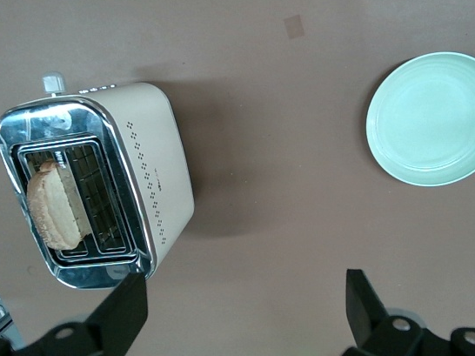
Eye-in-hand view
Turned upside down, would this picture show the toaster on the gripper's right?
yes
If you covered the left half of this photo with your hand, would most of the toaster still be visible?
no
